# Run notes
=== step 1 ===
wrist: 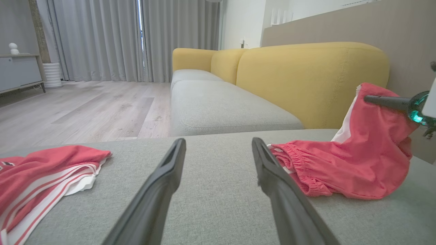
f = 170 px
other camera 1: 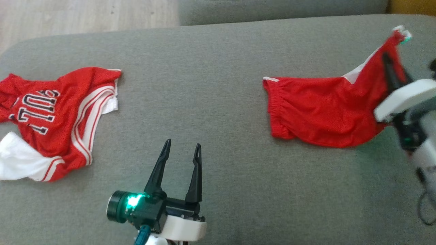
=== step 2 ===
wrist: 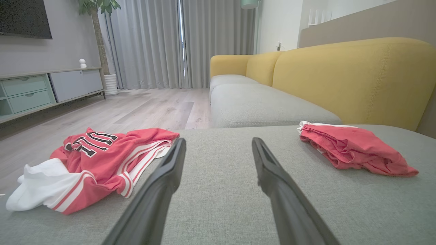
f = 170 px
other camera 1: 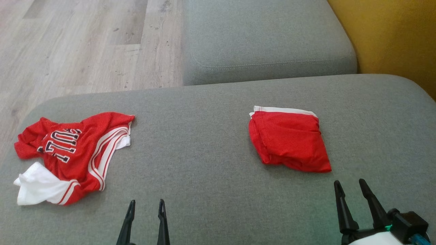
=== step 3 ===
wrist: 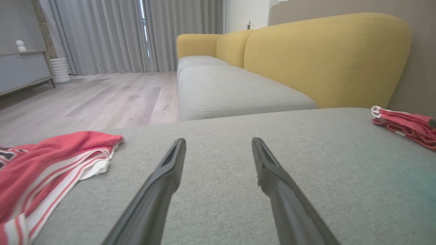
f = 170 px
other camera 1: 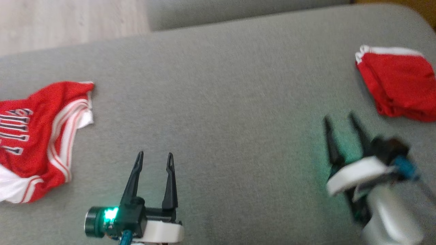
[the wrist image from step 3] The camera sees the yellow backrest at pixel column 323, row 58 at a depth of 0.703 metres.
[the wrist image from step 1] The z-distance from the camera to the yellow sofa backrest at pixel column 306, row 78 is 0.775 metres.
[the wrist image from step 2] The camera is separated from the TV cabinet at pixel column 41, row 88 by 1.595 metres.
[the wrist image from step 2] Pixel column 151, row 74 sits 3.610 metres from the camera.
